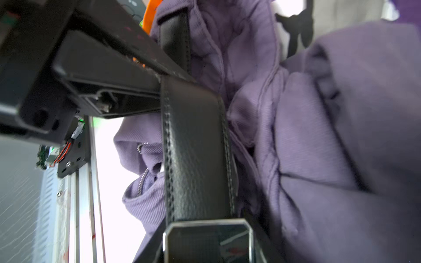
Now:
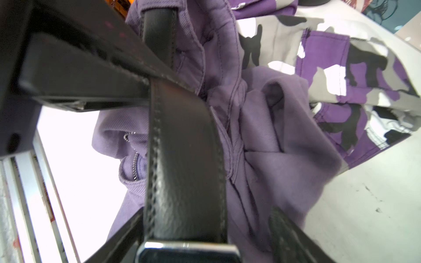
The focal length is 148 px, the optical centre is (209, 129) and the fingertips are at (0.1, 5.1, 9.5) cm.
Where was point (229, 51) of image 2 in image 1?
[261, 37]
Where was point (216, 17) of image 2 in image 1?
[244, 2]
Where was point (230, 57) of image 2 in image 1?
[263, 43]
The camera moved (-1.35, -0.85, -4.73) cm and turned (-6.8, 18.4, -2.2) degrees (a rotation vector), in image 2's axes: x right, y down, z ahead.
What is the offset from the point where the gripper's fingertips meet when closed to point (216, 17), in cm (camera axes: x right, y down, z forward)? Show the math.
Match in image 1: (244, 2)
Lens distortion: small
With the camera's turn undone = (244, 2) rotated by (6.8, -18.4, 2.2) degrees = (203, -27)
Shift in y = -27 - 17 = -44 px
Pixels from centre = -27 - 129 = -156 px
Depth = (focal length × move down - pixels from centre × move ahead) / shift = (148 × (-0.85) - (-156) × (-4.73)) / (-44) = (-125.8 - 737.88) / (-44) = -863.68 / (-44) = 19.6 cm
Right of the camera ≈ 0.9 cm
Down from the camera ≈ -13.9 cm
Offset = (right, down, depth) - fingertips = (0.9, -13.9, 19.6) - (0.1, 5.1, 9.5) = (0.8, -19.0, 10.1) cm
Between the fingers? no
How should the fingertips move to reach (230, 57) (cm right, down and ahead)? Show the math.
Match in image 1: (263, 43)
Lens distortion: small
With the camera's turn undone = (263, 43) rotated by (6.8, -18.4, 2.2) degrees = (219, 26)
Shift in y = 26 - 57 = -31 px
Pixels from centre = 26 - 129 = -103 px
Depth = (focal length × move down - pixels from centre × move ahead) / shift = (148 × (-0.85) - (-103) × (-4.73)) / (-31) = (-125.8 - 487.19) / (-31) = -612.99 / (-31) = 19.8 cm
Right of the camera ≈ 2.8 cm
Down from the camera ≈ -9.1 cm
Offset = (right, down, depth) - fingertips = (2.8, -9.1, 19.8) - (0.1, 5.1, 9.5) = (2.7, -14.2, 10.3) cm
Between the fingers? no
